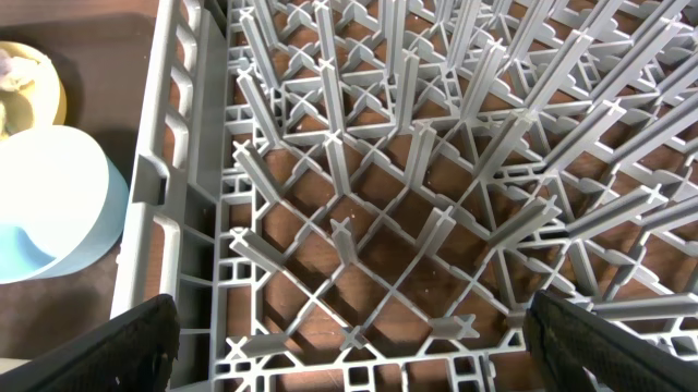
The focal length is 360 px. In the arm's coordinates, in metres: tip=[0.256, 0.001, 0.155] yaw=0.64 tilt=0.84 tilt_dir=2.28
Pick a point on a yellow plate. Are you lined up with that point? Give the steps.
Yellow plate: at (35, 105)
Where the gripper would land if lowered vertically: (364, 337)
Offset right in the image ≈ -0.308 m
Offset up in the image ≈ 0.203 m
Image right, in the arm's axes = (cos(yaw), sin(yaw)) = (cos(0.64), sin(0.64)) = (0.802, 0.597)
Image up, in the arm's axes = (-sin(yaw), cos(yaw)) = (-0.597, 0.802)
Move = offset right × image right + offset up × image up = -0.308 × (0.802, 0.597) + 0.203 × (-0.597, 0.802) = (-0.368, -0.021) m
New position = tip + move = (0.256, 0.001) + (-0.368, -0.021) = (-0.112, -0.020) m
Length of the move = √((-0.368)² + (-0.021)²) = 0.369 m
Lined up (within 0.02 m)? 0.369 ≥ 0.02, so no
